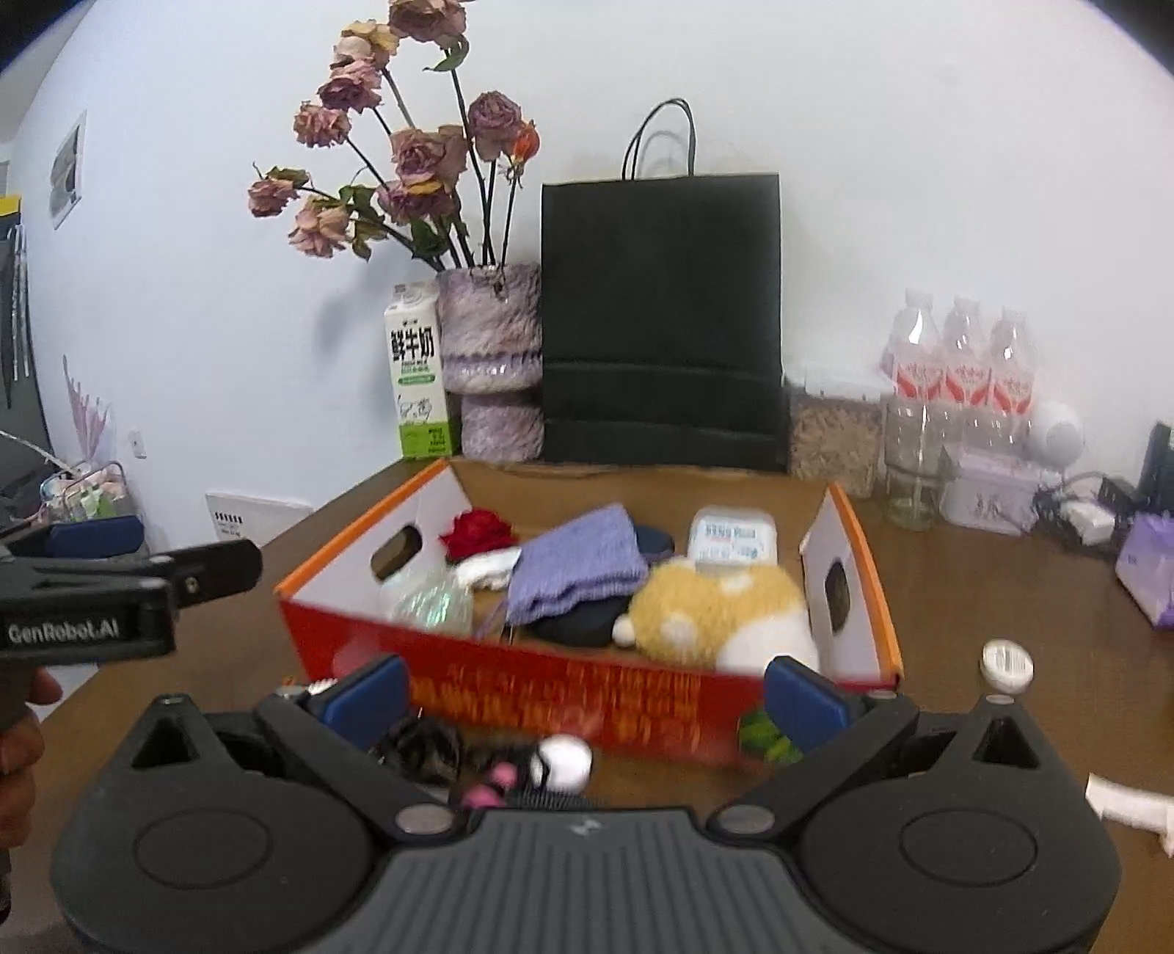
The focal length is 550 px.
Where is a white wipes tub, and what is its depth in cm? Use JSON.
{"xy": [733, 535], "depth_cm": 37.1}
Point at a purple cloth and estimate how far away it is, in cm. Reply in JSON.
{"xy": [580, 561], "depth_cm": 34.6}
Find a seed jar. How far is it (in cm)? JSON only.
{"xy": [833, 433], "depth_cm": 50.2}
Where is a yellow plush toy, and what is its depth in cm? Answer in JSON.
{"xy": [715, 605], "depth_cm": 29.0}
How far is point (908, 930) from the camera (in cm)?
3.4
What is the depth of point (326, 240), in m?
0.481
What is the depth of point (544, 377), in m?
0.578
